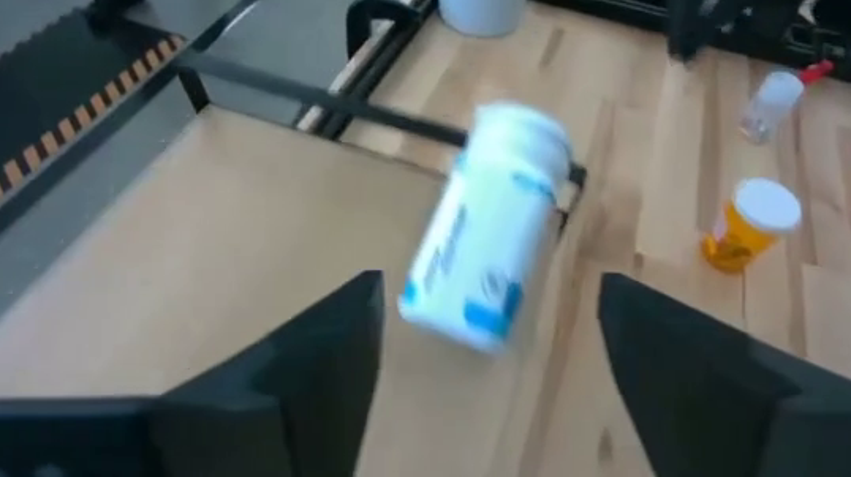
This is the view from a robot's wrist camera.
<question>Which side edge of the frame is the white cap at column 767, row 206 farthest from: right or left?</question>
<answer>left</answer>
<question>Splitting the photo down the middle, which half would be safe to throw away if the white cap at column 767, row 206 is needed, left or right?</question>
<answer>left</answer>
